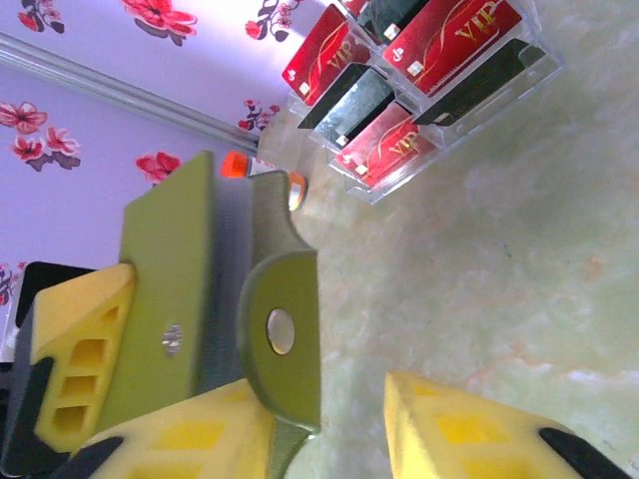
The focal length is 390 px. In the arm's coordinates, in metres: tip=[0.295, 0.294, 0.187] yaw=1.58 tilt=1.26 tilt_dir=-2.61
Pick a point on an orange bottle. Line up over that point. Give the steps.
Orange bottle: pixel (238, 165)
Going straight down, the gripper lands at: (329, 392)
Offset right in the picture ≈ -0.280 m
Offset up in the picture ≈ 0.312 m
Picture right, in the arm's axes = (cos(yaw), sin(yaw)) = (cos(1.58), sin(1.58)) = (-0.009, 1.000)
Picture up, in the arm's axes = (-sin(yaw), cos(yaw)) = (-1.000, -0.009)
Move = offset right × picture right + offset up × picture up = -0.280 × (-0.009, 1.000) + 0.312 × (-1.000, -0.009) = (-0.309, -0.283) m
Target = tip + move = (0.295, 0.294) + (-0.309, -0.283) = (-0.014, 0.011) m
Distance to move = √((-0.309)² + (-0.283)²) = 0.419 m
Already lined up (within 0.02 m)? 0.419 ≥ 0.02, so no
